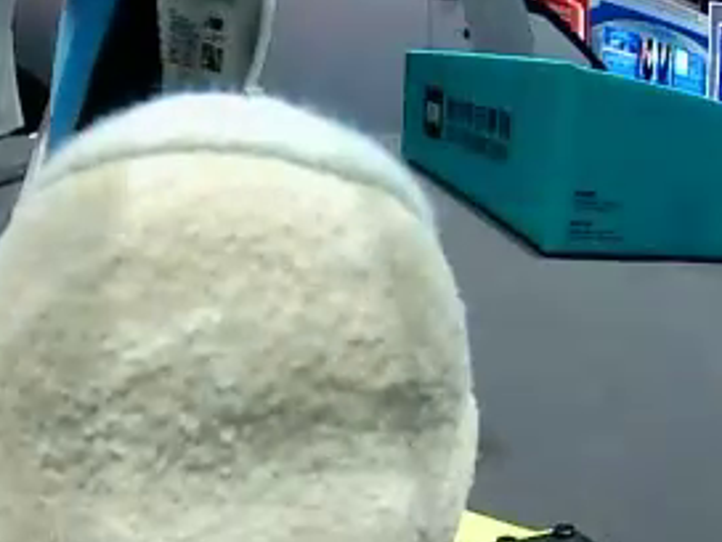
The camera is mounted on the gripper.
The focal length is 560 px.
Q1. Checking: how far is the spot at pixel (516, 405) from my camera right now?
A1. 22.7 cm

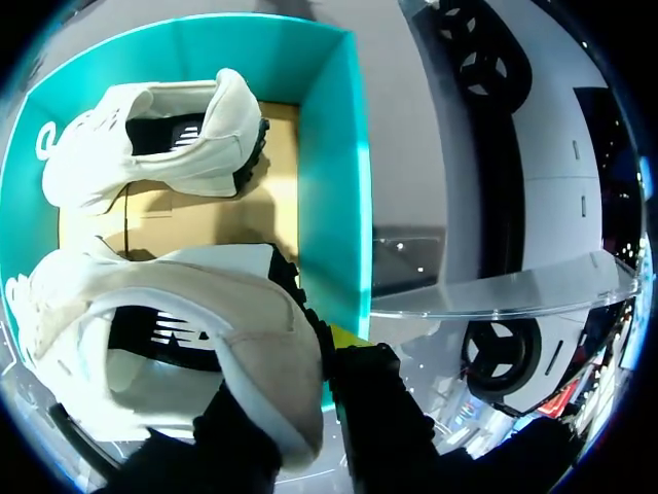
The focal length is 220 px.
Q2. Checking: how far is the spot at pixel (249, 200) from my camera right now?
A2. 22.7 cm

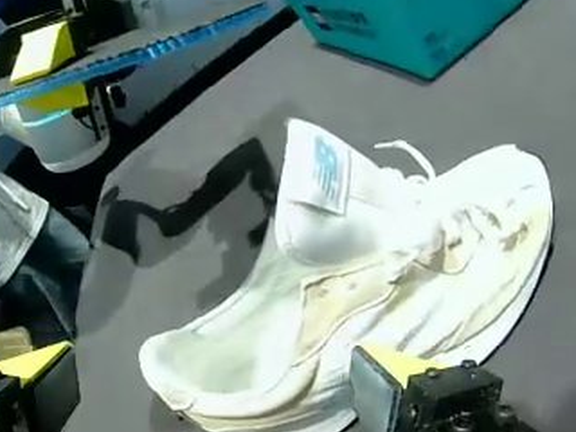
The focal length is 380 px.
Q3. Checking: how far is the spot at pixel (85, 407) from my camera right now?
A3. 36.7 cm

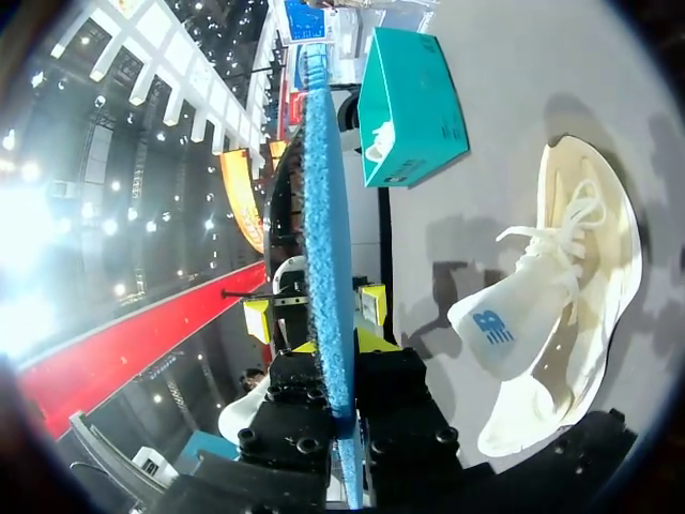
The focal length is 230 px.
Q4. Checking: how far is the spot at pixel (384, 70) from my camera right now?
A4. 30.5 cm

